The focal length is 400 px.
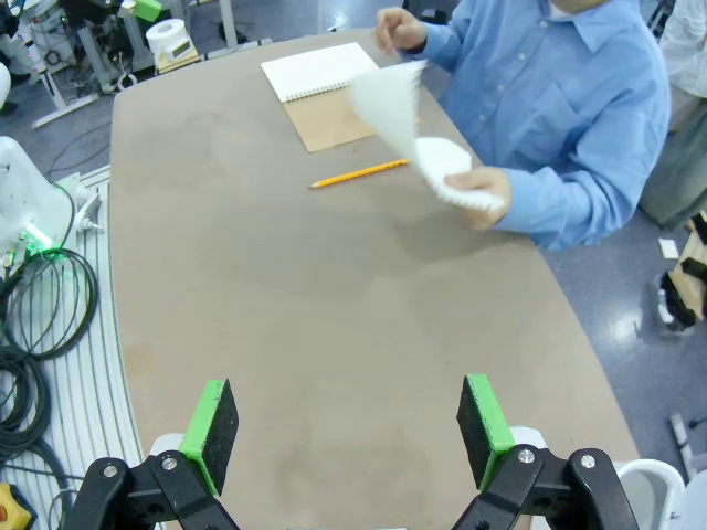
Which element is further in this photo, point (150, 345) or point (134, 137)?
point (134, 137)

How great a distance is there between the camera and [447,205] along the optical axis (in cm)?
57.9

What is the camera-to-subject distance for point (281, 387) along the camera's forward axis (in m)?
0.45

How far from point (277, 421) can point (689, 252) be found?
2293 millimetres

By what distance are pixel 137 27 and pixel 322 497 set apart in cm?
238.9

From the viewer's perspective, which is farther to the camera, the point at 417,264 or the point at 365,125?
the point at 365,125

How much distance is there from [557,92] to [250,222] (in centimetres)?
49.9

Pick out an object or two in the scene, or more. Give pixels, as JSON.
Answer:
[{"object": "white paper sheet", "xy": [411, 116]}]

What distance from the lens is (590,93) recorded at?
48.3 cm

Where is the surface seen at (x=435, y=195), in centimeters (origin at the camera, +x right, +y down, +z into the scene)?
(12.4, -11.8, 58.6)

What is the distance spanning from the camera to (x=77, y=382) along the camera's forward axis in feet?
1.85

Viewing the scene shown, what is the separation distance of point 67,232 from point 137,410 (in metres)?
0.48

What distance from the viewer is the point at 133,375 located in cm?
44.6

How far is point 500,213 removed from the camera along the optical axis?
1.598ft

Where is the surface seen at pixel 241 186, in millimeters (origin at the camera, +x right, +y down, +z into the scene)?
(-169, -134, 581)

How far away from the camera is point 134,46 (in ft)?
5.92

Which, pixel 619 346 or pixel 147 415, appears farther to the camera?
pixel 619 346

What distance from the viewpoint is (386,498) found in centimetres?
40.1
